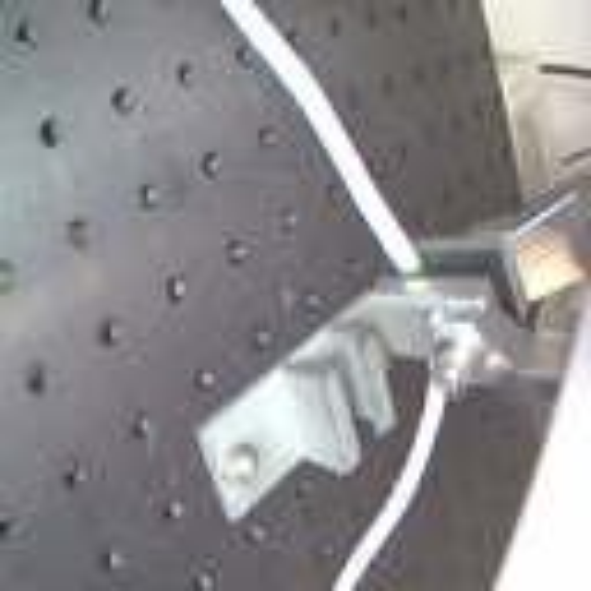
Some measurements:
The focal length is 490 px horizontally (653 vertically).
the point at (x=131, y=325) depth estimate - 0.146 m
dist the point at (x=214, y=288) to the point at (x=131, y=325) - 0.031 m
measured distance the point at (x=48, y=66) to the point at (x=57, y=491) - 0.095 m
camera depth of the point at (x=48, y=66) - 0.129 m
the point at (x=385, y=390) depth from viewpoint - 0.172 m
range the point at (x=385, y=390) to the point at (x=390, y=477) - 0.058 m
